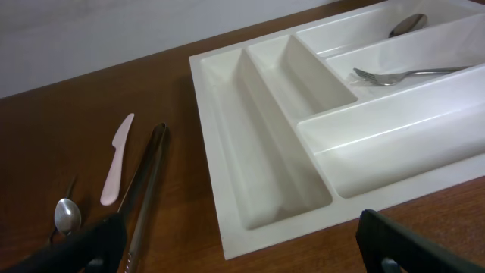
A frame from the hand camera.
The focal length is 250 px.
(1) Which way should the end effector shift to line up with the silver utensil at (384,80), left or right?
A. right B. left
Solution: A. right
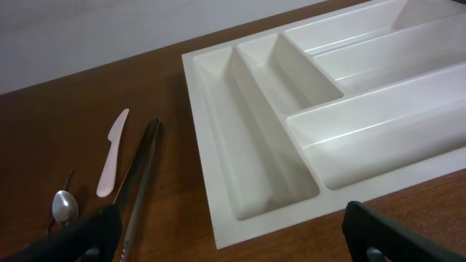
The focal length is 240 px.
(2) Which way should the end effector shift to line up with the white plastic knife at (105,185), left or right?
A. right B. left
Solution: B. left
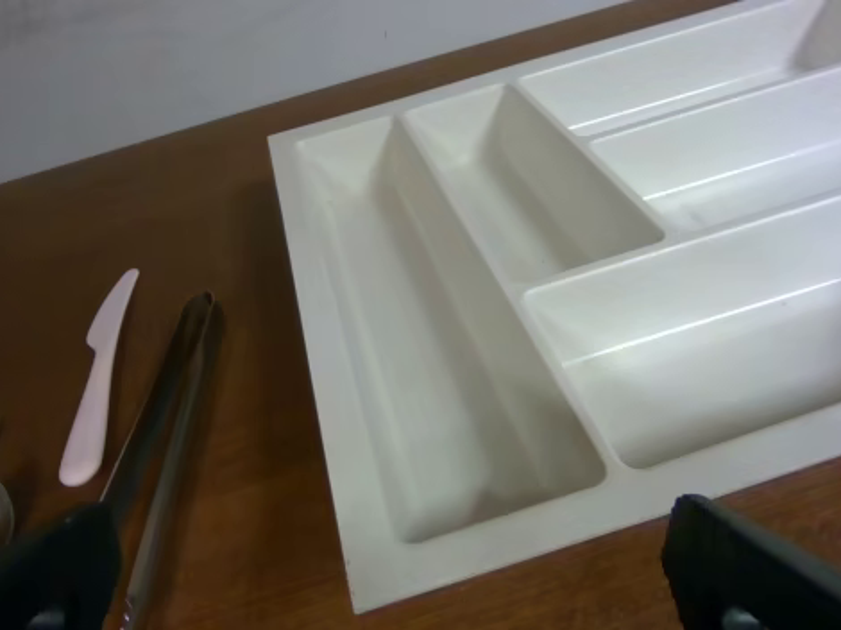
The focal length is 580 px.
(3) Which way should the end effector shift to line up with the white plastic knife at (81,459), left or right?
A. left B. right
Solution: A. left
